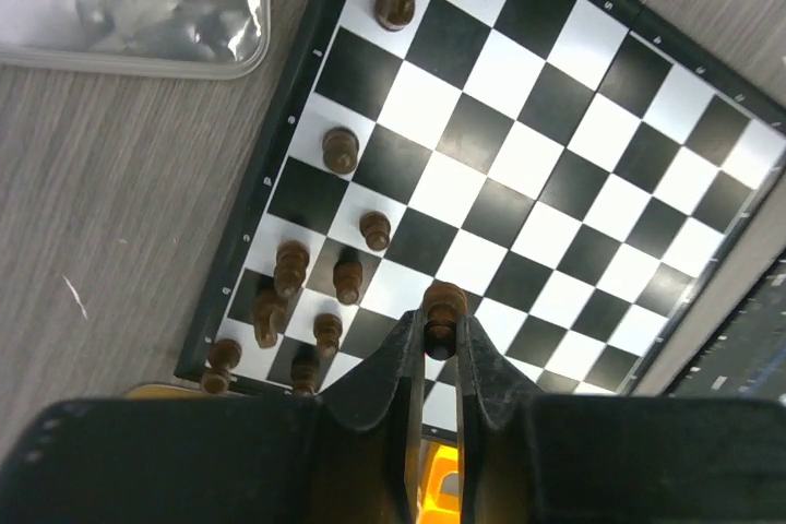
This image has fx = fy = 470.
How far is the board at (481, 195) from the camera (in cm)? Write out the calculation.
True size ~ 30.3 cm
Edges: (239, 194), (762, 198)
Size in pixels = sqrt((762 - 239)**2 + (198 - 194)**2) = 523 px
Depth = focal length * true size / size in pixels = 470 * 30.3 / 523 = 27.2 cm
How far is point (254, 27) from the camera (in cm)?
21.5
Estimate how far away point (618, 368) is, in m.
0.320
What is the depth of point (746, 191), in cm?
28.6
